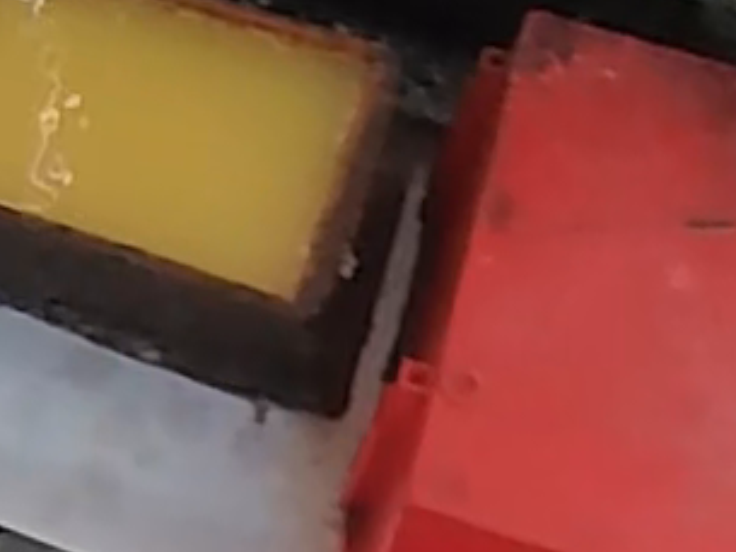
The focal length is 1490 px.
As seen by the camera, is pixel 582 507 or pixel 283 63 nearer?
pixel 582 507

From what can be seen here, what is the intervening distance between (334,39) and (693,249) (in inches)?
6.79

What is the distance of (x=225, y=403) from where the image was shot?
59.2 centimetres

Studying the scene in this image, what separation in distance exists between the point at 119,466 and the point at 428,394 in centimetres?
14.9

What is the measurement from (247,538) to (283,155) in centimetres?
16.7

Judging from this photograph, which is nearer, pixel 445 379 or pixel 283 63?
pixel 445 379

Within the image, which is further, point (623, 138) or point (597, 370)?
point (623, 138)

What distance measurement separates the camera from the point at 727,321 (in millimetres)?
518

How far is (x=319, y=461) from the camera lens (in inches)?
23.46

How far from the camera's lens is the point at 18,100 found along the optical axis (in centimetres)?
63.7

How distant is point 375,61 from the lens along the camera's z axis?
24.05 inches

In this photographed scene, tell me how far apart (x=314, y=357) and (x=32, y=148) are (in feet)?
0.540

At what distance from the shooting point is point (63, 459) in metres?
0.563

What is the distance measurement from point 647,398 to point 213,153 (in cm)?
23.0

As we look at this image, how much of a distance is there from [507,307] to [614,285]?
0.131 ft

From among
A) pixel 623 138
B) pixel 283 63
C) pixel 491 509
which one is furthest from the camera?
pixel 283 63

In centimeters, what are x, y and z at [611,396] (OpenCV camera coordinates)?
(7.8, 3.9, 49.5)

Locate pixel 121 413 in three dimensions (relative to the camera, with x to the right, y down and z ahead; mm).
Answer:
(-97, 54, 582)

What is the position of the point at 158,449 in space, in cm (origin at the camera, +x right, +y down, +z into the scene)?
(-8.2, 6.8, 57.7)

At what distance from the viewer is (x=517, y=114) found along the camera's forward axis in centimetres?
54.8

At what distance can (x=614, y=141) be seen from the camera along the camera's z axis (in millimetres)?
548

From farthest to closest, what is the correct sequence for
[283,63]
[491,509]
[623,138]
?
[283,63], [623,138], [491,509]

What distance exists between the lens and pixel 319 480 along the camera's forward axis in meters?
0.592
